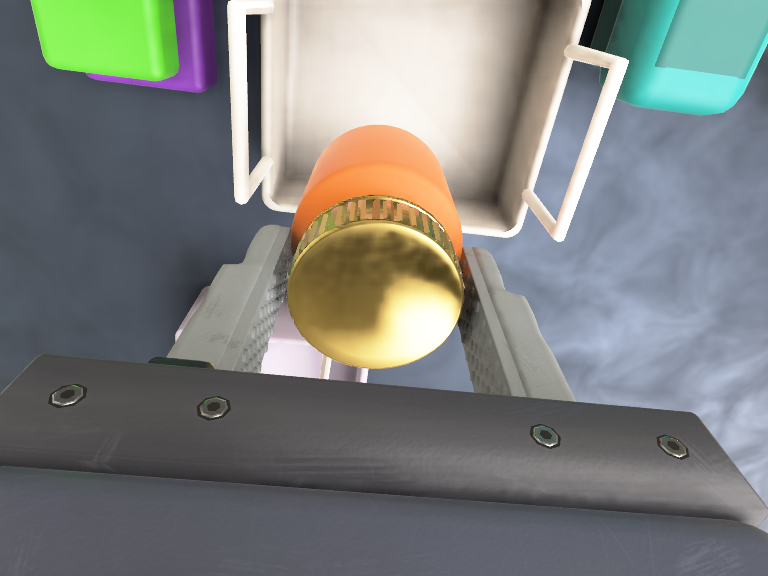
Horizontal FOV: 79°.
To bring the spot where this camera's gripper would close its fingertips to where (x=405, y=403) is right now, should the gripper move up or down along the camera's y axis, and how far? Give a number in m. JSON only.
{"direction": "down", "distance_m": 0.027}

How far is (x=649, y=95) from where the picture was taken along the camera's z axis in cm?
20.2

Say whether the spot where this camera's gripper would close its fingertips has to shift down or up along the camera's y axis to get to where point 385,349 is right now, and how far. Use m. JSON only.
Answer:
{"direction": "down", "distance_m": 0.027}

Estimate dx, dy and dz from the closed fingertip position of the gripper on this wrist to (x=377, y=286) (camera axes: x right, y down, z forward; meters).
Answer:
(0.002, 0.009, -0.037)

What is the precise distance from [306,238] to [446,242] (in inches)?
1.50

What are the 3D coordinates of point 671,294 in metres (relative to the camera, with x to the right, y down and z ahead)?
(0.206, 0.005, 0.337)

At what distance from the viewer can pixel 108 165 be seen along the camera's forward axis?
28.5 cm

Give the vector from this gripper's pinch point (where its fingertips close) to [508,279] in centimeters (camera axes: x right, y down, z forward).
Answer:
(9.1, 0.3, 16.5)

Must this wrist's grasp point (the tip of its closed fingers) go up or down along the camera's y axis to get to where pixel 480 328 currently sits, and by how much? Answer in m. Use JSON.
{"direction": "down", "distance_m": 0.020}

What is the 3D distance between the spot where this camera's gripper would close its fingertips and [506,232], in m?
0.12

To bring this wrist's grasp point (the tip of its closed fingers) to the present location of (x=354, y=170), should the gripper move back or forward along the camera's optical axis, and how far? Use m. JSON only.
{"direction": "back", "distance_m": 0.022}

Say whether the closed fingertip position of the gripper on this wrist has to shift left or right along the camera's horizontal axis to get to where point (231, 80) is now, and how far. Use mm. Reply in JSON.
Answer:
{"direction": "left", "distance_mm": 51}

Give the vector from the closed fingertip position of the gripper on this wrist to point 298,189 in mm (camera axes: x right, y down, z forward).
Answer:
(-45, -47, 103)

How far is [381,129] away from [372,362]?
0.09m

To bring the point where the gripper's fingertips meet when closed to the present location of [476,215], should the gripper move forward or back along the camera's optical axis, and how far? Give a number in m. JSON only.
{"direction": "forward", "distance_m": 0.104}

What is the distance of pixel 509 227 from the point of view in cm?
25.7

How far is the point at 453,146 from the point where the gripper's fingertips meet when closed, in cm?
14.0

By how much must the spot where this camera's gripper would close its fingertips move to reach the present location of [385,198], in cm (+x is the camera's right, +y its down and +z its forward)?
(0.4, -1.6, -3.2)

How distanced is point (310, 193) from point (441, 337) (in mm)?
60

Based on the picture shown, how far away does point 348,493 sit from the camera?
0.06 metres
